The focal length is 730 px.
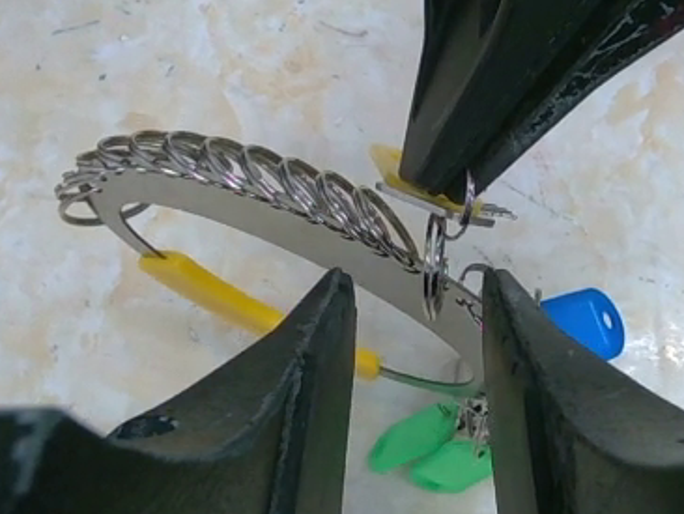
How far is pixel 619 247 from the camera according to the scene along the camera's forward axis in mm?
312

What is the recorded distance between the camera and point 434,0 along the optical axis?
5.24 inches

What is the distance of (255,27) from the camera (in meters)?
0.379

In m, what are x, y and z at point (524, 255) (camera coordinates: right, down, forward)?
(0.080, -0.001, 0.314)

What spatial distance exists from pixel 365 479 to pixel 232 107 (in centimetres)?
18.5

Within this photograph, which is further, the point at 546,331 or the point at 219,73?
the point at 219,73

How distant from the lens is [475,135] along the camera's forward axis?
0.123 m

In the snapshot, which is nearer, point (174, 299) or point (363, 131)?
point (174, 299)

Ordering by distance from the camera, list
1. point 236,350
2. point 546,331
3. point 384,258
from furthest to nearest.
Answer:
point 236,350
point 384,258
point 546,331

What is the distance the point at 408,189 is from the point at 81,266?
0.230 meters

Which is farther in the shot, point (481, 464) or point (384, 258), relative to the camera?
point (481, 464)

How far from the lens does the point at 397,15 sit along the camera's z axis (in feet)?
1.226

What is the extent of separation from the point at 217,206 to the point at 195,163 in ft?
0.037

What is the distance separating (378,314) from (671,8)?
223 mm

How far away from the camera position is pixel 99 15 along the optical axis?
1.285 ft

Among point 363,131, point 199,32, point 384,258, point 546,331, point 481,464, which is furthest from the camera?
point 199,32

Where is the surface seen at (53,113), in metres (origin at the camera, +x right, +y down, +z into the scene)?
(-0.141, -0.071, 0.368)

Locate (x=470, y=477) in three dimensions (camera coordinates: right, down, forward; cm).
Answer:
(4.8, 8.1, 27.4)

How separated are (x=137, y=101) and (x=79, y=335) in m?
0.119

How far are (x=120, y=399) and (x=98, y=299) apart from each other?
46mm

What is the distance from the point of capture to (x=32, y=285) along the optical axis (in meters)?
0.332

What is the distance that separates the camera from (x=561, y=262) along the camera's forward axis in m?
0.311

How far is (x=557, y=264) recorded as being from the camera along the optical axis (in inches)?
12.25
